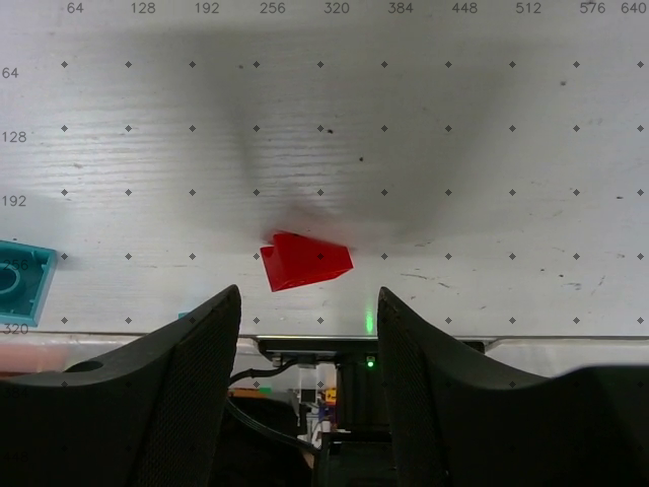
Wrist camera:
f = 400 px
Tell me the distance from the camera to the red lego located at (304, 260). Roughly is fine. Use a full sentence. From where the picture was taken, the red lego located at (304, 260) is about 6 inches away.
